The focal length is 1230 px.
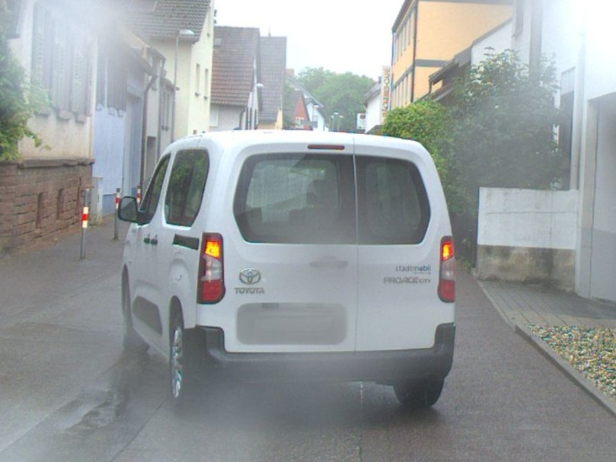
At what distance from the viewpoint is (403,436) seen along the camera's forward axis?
7515 mm

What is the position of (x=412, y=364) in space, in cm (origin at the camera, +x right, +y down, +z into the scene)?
(64, 78, 754)

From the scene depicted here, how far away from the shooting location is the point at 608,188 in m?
18.1

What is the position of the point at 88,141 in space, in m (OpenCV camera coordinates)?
(-4.62, -1.83, 26.49)

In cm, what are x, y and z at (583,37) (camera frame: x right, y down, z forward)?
(421, -282, 1841)

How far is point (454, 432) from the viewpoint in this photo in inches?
299

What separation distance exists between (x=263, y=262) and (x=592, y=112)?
38.3ft

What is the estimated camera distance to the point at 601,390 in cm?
890

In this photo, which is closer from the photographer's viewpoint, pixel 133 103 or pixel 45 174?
pixel 45 174

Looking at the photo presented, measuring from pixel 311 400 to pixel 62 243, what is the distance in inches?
578

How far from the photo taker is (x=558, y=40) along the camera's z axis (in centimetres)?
2196

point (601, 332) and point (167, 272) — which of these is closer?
point (167, 272)

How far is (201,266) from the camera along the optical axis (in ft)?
24.4

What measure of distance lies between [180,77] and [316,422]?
4585cm

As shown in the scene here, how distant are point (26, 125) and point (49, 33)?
4259 mm

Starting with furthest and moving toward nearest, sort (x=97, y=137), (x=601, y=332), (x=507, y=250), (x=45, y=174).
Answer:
(x=97, y=137)
(x=45, y=174)
(x=507, y=250)
(x=601, y=332)

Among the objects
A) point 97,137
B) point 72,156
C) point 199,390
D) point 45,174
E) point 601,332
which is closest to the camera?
point 199,390

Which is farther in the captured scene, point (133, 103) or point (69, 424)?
point (133, 103)

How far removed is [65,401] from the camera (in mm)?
8314

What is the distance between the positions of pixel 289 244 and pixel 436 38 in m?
46.3

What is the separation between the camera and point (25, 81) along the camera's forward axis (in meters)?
18.0

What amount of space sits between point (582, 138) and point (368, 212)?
11676mm

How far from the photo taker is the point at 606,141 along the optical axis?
18023 millimetres
